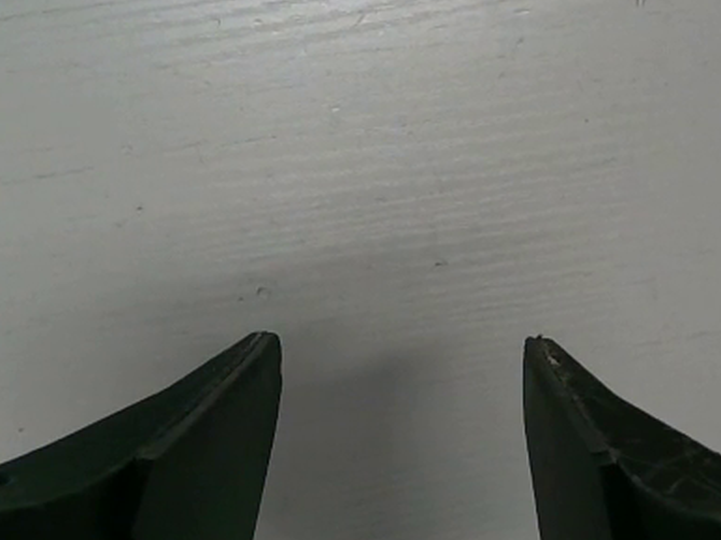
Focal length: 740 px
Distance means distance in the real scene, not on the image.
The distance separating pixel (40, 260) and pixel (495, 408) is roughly 15 cm.
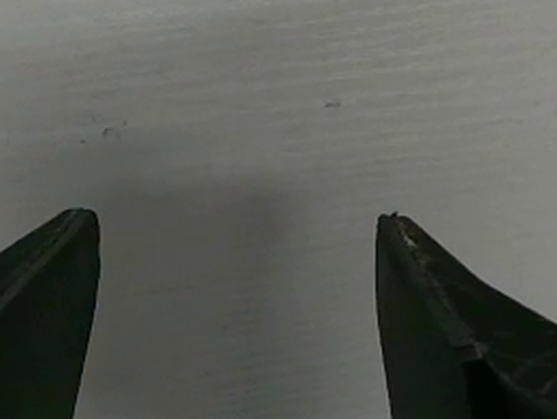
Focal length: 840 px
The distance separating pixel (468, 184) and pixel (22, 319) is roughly 14 cm.
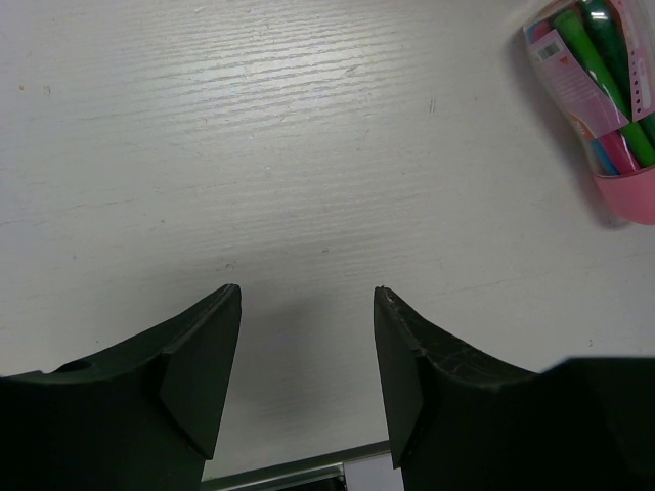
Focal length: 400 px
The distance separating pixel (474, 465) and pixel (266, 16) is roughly 21 cm.
